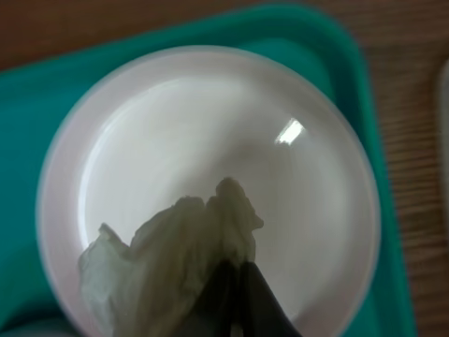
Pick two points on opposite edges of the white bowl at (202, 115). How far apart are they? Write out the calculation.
Real size ≈ 17.6 cm
Edge pixels: (39, 190), (376, 192)
Size in the image = √((376 − 39)² + (192 − 190)²) = 337 px
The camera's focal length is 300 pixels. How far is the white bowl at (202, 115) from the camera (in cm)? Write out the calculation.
Depth = focal length × real size / size in the image = 300 × 17.6 / 337 = 15.7 cm
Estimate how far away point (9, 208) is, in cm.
18.7
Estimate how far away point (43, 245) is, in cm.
16.4
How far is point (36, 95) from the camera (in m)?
0.18
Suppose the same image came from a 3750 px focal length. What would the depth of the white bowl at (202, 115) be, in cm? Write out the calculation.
Depth = focal length × real size / size in the image = 3750 × 17.6 / 337 = 195.8 cm
